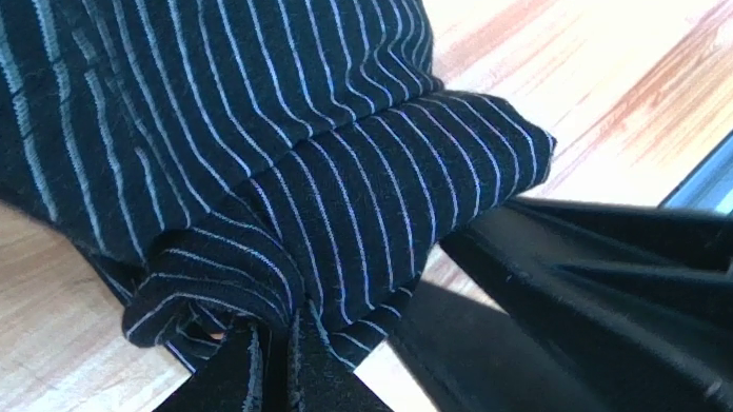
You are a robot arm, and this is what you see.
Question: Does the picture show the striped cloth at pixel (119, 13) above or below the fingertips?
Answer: above

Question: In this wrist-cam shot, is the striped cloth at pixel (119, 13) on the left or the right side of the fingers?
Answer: left

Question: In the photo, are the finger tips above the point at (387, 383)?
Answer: yes

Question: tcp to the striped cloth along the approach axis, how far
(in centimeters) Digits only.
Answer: 2.0

